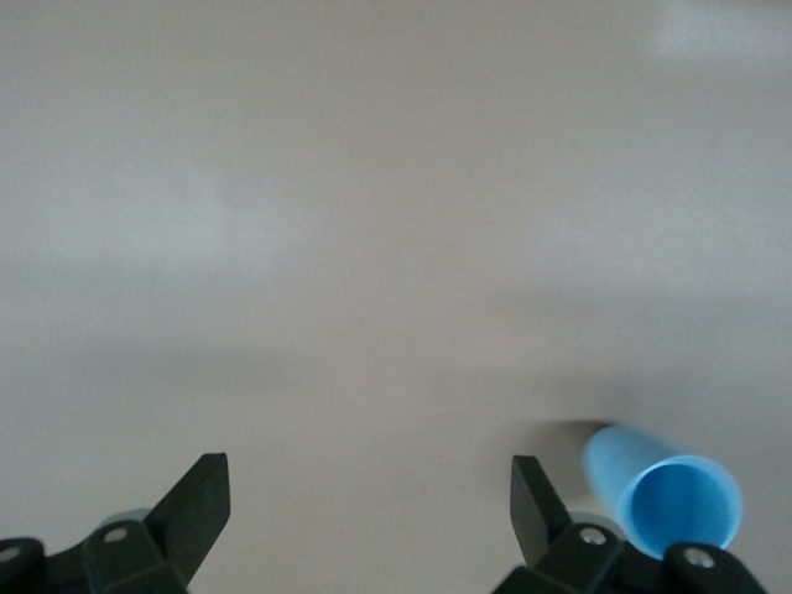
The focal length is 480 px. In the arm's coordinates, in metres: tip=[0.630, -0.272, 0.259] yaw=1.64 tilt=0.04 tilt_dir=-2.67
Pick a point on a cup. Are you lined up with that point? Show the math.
Cup: at (668, 501)
Going straight down, the gripper lands at: (393, 360)
Gap right in the picture ~ 0.216 m
Gap up in the picture ~ -0.109 m
Picture right, in the arm's axes = (cos(yaw), sin(yaw)) = (cos(1.64), sin(1.64)) = (-0.069, 0.998)
Picture up, in the arm's axes = (-sin(yaw), cos(yaw)) = (-0.998, -0.069)
Move = gap right * picture right + gap up * picture up = 0.216 * (-0.069, 0.998) + (-0.109) * (-0.998, -0.069) = (0.094, 0.223) m
Target = tip + move = (0.630, -0.272) + (0.094, 0.223) = (0.724, -0.049) m
Length of the move = sqrt(0.094**2 + 0.223**2) = 0.242 m
Lined up (within 0.02 m)? 0.242 >= 0.02, so no
